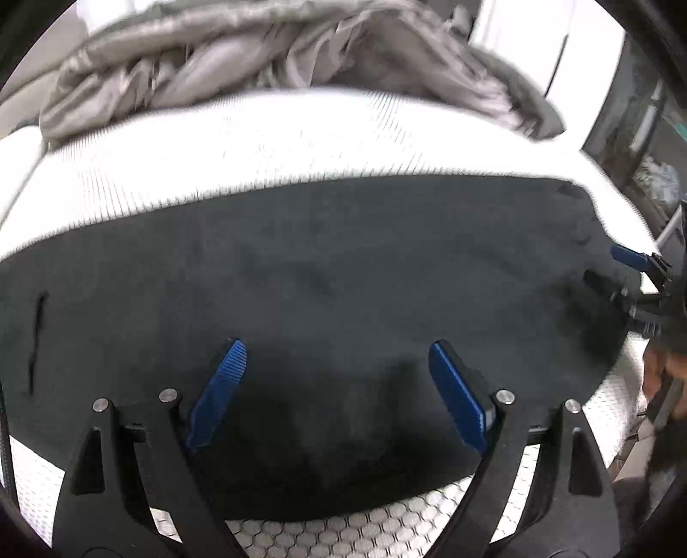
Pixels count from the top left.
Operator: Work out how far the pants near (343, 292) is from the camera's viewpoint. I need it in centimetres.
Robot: It's 18.0 centimetres away.
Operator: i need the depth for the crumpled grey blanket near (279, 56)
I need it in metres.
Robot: The depth is 0.396 metres.
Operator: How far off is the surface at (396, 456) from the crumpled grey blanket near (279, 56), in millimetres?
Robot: ~634 millimetres
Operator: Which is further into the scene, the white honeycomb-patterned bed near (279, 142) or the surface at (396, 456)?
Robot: Probably the white honeycomb-patterned bed near (279, 142).
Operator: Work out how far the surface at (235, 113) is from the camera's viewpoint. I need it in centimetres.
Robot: About 38.5 centimetres from the camera.
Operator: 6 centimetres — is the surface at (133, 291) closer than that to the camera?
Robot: No.
